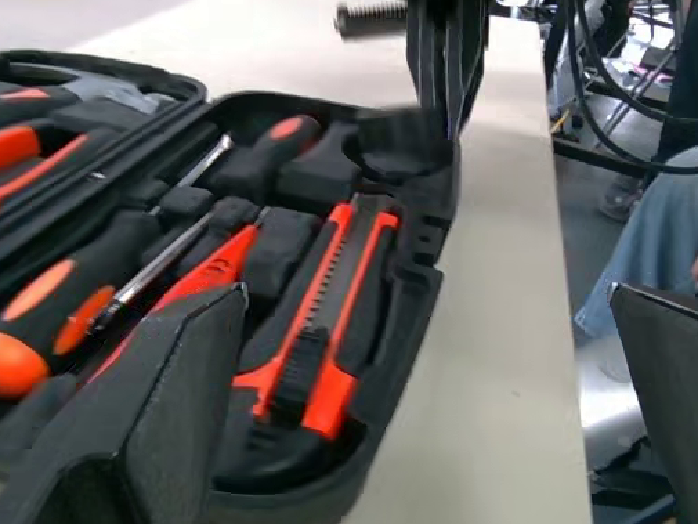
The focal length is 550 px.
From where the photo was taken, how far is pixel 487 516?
14.6cm

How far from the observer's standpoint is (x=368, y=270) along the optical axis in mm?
207

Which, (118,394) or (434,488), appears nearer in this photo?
(118,394)

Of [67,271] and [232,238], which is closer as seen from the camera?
[67,271]

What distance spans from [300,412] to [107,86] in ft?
0.85

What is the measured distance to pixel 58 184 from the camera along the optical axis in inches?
8.82

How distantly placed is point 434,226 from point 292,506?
0.13 meters

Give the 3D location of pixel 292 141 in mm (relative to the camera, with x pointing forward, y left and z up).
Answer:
(279, 28, 60)

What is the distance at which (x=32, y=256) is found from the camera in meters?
0.20

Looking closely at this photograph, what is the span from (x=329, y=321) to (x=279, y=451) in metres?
0.05

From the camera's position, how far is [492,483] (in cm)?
15.5

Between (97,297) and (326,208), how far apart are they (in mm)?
107

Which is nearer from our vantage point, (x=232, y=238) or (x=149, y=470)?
(x=149, y=470)

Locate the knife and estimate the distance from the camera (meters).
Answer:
(331,326), 0.180 meters

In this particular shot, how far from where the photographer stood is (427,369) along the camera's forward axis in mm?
192

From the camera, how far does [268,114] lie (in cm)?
32.7

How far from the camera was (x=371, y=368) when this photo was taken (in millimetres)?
165

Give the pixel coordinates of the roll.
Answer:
(400, 145)

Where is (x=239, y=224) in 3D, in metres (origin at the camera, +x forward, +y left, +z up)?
(0.225, 0.044, 0.015)
